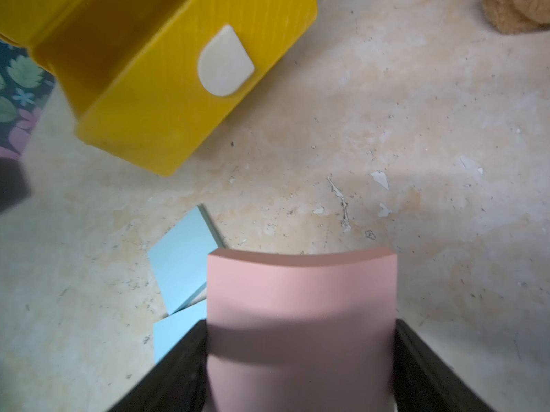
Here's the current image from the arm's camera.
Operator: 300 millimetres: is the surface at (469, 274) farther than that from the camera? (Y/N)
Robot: N.
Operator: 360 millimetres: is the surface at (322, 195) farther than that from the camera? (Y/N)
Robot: N.
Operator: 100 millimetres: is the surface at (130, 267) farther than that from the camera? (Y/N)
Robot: Y.
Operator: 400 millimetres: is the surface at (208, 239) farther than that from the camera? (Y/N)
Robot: N.
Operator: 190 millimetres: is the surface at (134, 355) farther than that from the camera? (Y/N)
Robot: Y.
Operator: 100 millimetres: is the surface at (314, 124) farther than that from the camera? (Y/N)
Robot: Y.
